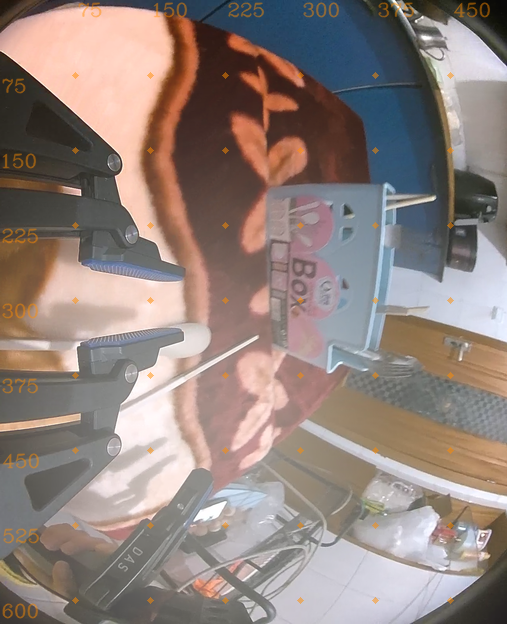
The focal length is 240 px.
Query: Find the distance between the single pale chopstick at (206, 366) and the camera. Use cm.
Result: 20.4 cm
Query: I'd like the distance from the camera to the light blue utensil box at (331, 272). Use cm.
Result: 19.3 cm
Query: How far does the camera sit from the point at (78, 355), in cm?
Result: 6.5 cm
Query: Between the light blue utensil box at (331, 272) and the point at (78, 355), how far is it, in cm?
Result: 18.8 cm
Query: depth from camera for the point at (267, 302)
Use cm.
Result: 25.1 cm
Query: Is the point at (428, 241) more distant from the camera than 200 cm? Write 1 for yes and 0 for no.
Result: 0
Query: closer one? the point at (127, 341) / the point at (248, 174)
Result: the point at (127, 341)
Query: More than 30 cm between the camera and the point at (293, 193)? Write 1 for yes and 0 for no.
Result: 0
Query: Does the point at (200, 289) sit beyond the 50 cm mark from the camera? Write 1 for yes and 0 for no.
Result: 0
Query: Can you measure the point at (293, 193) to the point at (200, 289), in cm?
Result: 12.2 cm
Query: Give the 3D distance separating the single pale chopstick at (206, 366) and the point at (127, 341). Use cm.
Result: 13.2 cm
